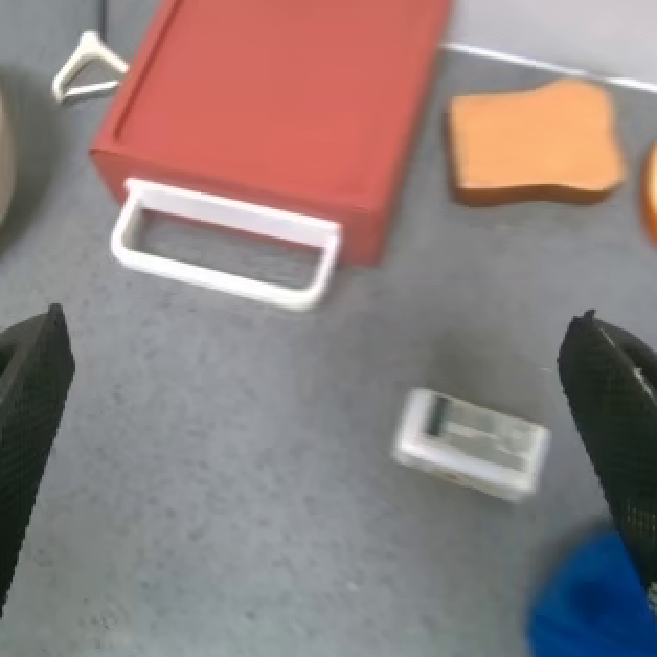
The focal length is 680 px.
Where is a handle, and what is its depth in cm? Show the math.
Location: (191, 206)
Edges: (213, 290), (235, 202)
Size in pixels = sqrt((235 - 213)^2 + (290 - 202)^2) = 91 px
Physical size: about 5.9 cm
Depth = focal length * physical size / size in pixels = 680 * 5.9 / 91 = 44.1 cm
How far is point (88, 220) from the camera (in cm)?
51.4
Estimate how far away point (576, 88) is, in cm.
47.7
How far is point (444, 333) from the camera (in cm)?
45.5
